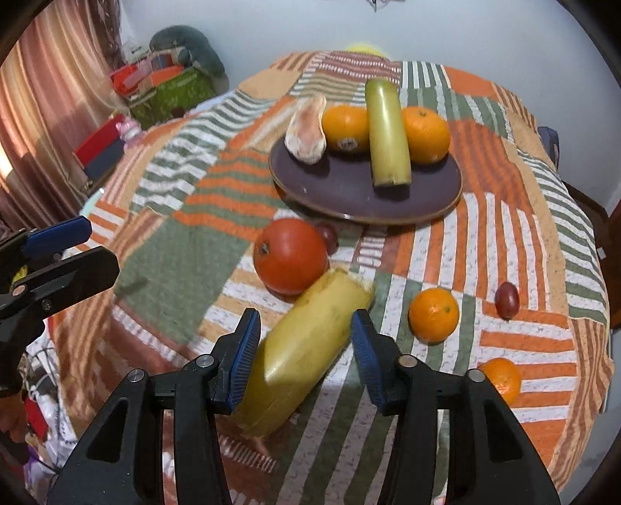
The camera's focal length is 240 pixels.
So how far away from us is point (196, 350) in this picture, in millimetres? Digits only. 139
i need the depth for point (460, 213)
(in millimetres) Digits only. 171
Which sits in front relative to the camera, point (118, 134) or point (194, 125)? point (194, 125)
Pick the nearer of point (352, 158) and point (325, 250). point (325, 250)
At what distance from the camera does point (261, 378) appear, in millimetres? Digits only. 100
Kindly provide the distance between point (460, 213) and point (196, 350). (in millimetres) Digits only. 230
